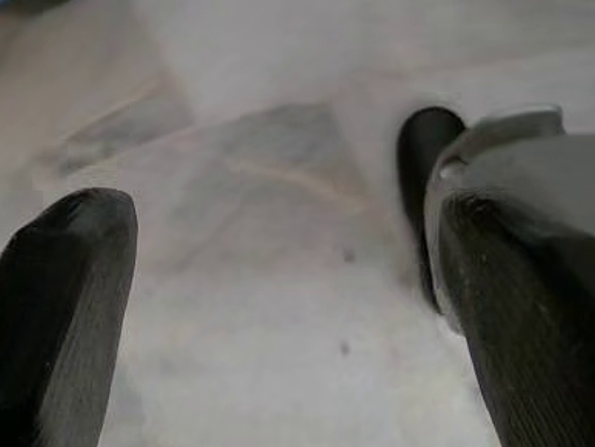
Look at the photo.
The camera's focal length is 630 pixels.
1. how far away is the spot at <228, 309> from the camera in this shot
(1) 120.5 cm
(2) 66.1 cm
2
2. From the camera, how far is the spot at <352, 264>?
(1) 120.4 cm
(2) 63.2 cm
2
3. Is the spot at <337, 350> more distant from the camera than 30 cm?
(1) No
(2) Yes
2
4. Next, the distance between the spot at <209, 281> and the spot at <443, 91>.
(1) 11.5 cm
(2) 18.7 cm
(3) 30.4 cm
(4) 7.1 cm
3
